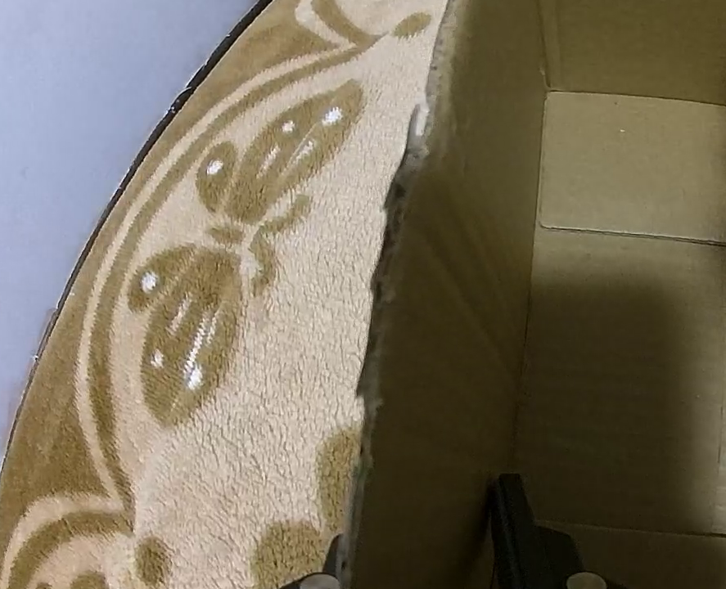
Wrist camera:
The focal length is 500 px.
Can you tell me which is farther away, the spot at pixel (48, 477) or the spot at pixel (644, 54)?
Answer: the spot at pixel (48, 477)
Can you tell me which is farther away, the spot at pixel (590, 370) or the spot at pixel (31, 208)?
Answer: the spot at pixel (31, 208)
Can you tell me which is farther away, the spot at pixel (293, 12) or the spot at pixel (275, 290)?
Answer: the spot at pixel (293, 12)
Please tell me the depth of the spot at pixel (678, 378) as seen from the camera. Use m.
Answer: about 0.133 m
